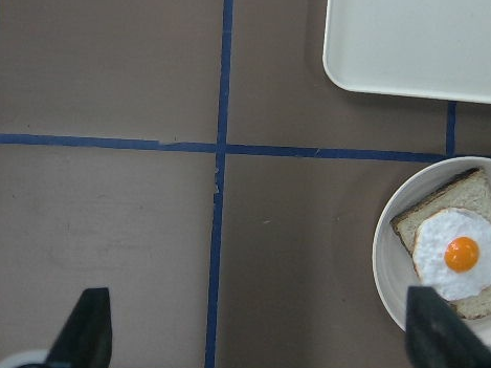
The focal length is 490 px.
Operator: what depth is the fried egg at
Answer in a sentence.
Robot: The depth is 47.4 centimetres.
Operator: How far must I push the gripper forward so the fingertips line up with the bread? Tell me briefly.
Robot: Still 32.6 centimetres.
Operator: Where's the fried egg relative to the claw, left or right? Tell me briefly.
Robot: Should be right.
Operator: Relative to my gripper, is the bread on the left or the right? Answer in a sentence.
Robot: I'd say right.
